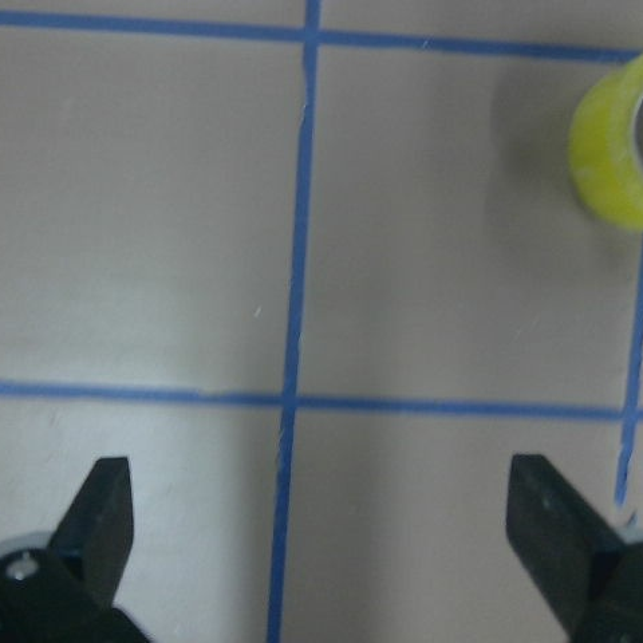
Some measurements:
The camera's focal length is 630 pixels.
Relative to my fingertips, how far to the side is the tape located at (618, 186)?
Right by 19.2 centimeters.
Along the approach axis only, how far from the fingertips to the tape?
24.4 centimeters.
To point directly at the tape, which way does the arm need to shift in the wrist camera view, upward or downward?
Up.
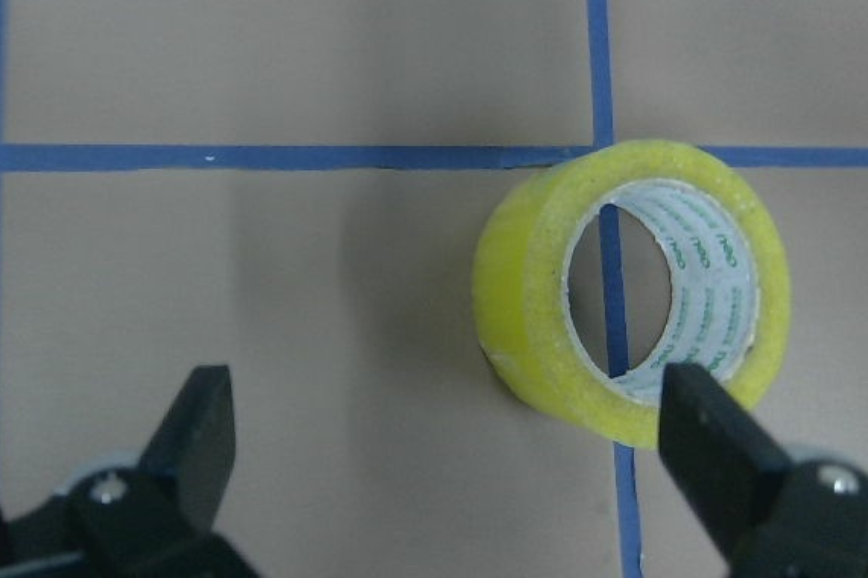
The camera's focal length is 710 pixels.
Relative to my fingertips, how far to the side is the tape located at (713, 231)?
Right by 11.1 centimeters.
Along the approach axis only, how far from the fingertips to the tape?
12.5 centimeters.
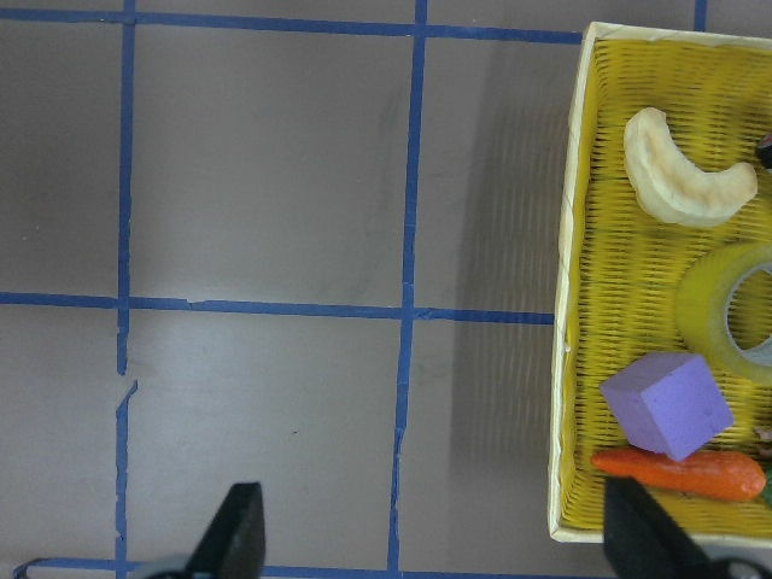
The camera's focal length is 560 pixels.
Relative to my fingertips, how far to the side is the tape?
Right by 24.0 centimeters.
Along the approach axis only, how far from the fingertips to the tape?
28.3 centimeters.
